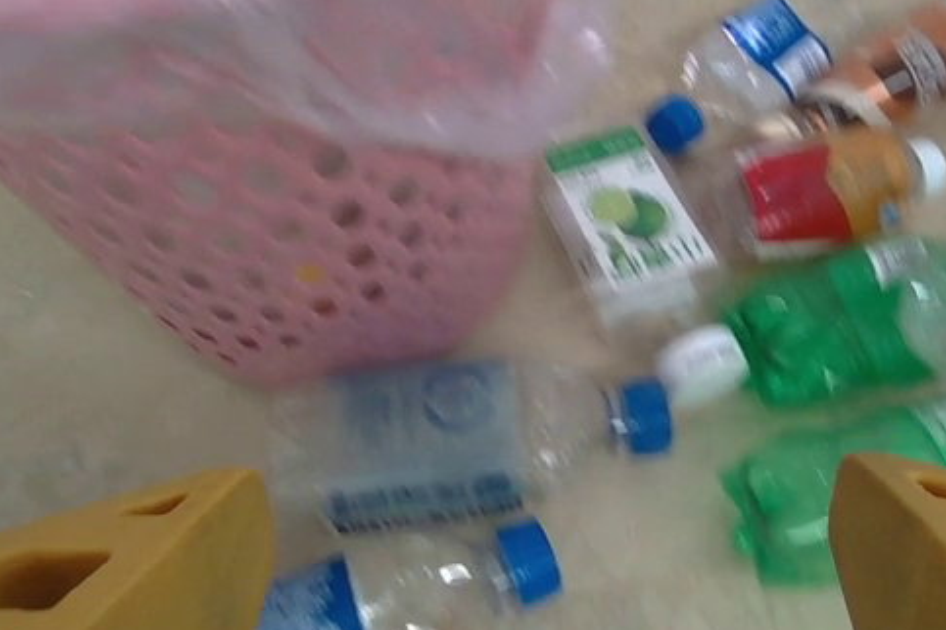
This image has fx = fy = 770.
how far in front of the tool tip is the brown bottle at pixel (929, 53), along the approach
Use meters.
0.353 m in the pointing direction.

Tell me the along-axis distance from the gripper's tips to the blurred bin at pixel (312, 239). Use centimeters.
Around 14.9 cm to go.

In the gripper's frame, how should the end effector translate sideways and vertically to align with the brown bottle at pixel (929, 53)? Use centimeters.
You'd move 21.5 cm to the right and 3.4 cm down.

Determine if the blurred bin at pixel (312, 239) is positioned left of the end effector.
yes

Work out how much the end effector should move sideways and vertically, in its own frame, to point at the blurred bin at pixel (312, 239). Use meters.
Aligning the claw with the blurred bin at pixel (312, 239) in the gripper's own frame takes 0.075 m to the left and 0.044 m down.

